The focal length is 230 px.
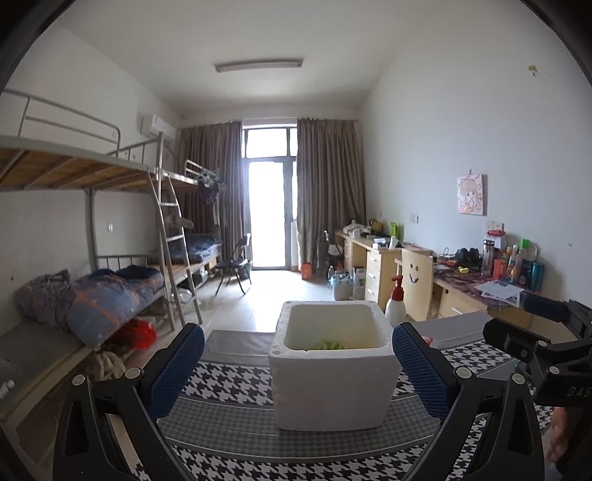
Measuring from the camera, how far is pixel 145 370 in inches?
2.54

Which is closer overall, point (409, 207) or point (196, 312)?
point (196, 312)

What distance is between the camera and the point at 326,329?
1.333ft

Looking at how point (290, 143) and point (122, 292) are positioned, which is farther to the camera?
point (290, 143)

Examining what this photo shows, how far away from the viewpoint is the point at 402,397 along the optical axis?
1.104 feet

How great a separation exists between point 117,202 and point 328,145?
11.025 feet

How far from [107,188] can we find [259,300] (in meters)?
2.285

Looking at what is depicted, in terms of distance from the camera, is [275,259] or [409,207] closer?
[409,207]

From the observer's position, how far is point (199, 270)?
3002 millimetres

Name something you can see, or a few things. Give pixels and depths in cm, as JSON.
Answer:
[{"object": "square white foam box", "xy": [333, 384], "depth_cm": 25.5}, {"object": "black-and-white houndstooth tablecloth", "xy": [236, 384], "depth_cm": 39.2}]

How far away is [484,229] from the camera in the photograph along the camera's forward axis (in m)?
1.188

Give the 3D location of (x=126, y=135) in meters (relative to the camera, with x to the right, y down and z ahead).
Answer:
(-2.233, -1.588, 2.018)

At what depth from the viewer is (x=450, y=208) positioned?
1.578 m

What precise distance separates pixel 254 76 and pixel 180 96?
128.8 centimetres

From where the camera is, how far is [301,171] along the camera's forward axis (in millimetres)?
3645

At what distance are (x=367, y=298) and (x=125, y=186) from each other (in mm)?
2908

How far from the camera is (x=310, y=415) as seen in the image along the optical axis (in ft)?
0.890

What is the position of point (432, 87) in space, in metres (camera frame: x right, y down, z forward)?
(1.262, -1.593, 1.402)
